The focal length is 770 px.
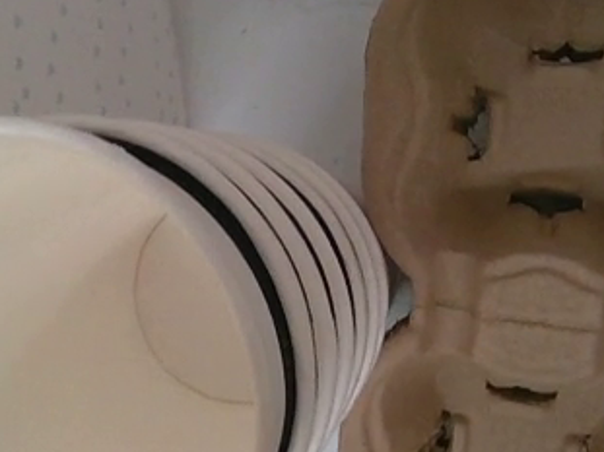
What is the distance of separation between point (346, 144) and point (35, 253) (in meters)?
0.161

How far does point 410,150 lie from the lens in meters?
0.224

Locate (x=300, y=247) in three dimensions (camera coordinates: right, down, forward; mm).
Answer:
(-1, 4, 139)

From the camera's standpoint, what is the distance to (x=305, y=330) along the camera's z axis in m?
0.127

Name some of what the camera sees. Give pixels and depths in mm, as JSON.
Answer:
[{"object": "two-well pulp carrier", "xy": [556, 251], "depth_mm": 218}]

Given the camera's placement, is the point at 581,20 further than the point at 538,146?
No

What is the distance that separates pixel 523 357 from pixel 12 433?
0.137 meters

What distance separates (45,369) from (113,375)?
2.4 cm

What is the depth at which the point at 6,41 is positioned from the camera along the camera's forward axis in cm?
20.5

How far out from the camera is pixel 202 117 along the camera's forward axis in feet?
1.066

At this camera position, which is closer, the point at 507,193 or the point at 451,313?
the point at 451,313

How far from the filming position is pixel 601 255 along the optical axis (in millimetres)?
223

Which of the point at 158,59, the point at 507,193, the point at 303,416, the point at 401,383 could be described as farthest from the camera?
the point at 158,59

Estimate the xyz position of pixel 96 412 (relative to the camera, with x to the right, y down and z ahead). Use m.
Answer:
(-0.051, 0.046, 0.185)

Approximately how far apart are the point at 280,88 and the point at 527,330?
0.491 ft

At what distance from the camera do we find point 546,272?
0.702ft

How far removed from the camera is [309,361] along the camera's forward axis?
0.127 meters

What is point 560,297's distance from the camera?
0.213 m
